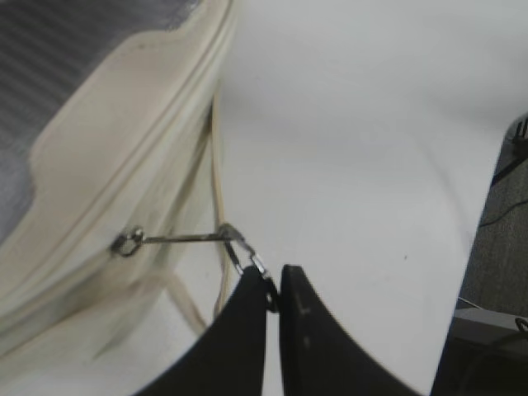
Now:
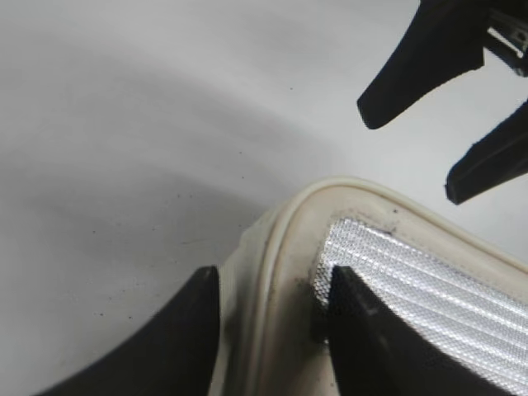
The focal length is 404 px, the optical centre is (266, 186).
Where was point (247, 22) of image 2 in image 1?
out of view
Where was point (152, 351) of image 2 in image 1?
on the gripper
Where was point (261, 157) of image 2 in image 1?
out of view
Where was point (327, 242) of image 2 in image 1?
out of view
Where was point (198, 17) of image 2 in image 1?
out of view
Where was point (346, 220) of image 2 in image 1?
out of view
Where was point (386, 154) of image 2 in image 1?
out of view
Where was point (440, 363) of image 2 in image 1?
on the gripper
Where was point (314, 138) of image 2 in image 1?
out of view
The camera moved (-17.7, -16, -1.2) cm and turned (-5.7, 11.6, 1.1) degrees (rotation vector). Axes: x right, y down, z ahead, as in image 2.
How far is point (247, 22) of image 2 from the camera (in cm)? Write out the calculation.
Match in image 1: out of view, so can't triangulate
Depth: about 24.3 cm
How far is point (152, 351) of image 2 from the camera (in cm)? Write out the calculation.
Match in image 1: it moves with the camera, so can't triangulate
Depth: about 7.5 cm
